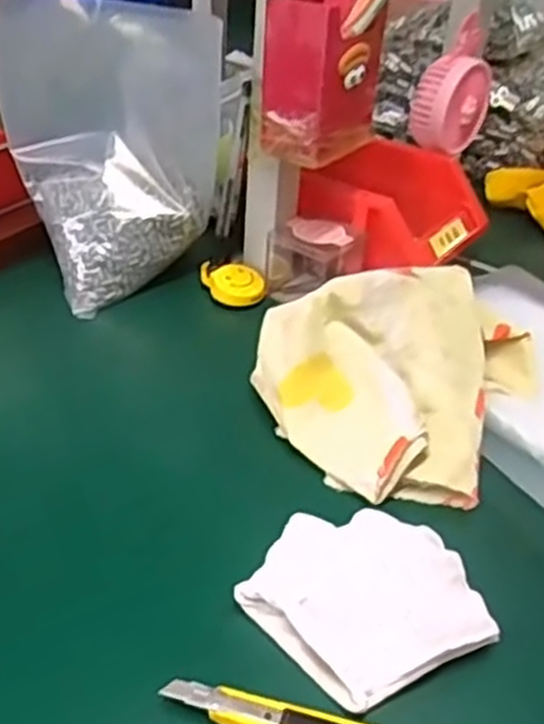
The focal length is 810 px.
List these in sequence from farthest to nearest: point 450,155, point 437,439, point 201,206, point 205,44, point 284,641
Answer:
point 450,155, point 201,206, point 205,44, point 437,439, point 284,641

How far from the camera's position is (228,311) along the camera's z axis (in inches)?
25.26

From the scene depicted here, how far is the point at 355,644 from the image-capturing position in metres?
0.369

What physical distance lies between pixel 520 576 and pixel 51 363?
1.209ft

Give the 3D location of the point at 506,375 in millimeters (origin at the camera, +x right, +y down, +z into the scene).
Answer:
(157, 10, 554)

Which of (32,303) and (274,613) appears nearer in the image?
(274,613)

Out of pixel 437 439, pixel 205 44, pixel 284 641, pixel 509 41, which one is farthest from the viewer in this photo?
pixel 509 41

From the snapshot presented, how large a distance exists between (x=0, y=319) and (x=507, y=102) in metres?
0.548

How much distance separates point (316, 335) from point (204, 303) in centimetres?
14.9

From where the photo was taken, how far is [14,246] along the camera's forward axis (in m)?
0.718

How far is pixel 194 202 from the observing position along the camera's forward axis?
0.644 metres

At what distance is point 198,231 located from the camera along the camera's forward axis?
654 mm

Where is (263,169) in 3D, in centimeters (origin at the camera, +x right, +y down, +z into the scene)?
(-0.7, -14.4, 62.2)

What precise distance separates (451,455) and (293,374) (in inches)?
4.29

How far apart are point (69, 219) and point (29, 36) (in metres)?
0.133

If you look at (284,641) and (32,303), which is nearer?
(284,641)

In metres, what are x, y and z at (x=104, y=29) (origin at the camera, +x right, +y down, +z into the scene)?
(-0.117, -0.229, 0.576)

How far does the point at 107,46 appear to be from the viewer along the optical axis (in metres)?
0.580

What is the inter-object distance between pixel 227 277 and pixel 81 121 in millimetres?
162

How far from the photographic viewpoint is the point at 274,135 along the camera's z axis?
22.45 inches

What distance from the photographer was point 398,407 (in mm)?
491

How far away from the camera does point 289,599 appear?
38.3 cm
